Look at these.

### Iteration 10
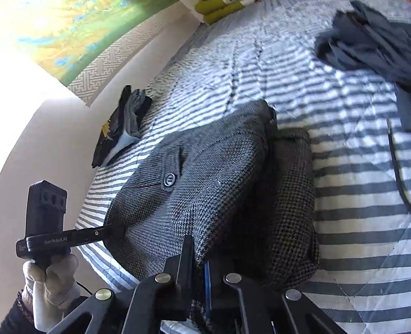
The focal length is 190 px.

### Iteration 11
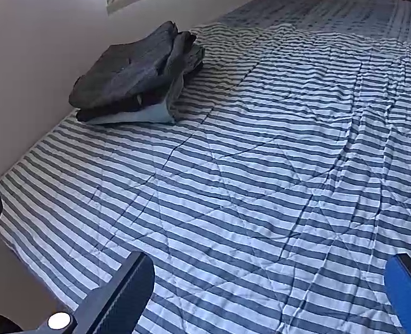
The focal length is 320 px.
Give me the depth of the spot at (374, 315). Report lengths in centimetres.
26.2
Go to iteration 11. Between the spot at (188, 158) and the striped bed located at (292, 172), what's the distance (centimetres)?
17.8
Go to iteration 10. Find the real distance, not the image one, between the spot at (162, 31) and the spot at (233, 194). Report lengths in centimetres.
150.0
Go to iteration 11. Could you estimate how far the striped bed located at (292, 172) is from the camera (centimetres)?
45.1
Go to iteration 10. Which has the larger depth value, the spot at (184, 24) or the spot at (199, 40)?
spot at (184, 24)
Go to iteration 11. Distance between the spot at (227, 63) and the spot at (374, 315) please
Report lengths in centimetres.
70.0
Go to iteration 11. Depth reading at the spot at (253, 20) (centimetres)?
110.0
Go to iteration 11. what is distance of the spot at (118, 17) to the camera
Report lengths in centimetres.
83.6
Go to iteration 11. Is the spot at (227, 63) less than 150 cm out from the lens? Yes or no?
Yes.
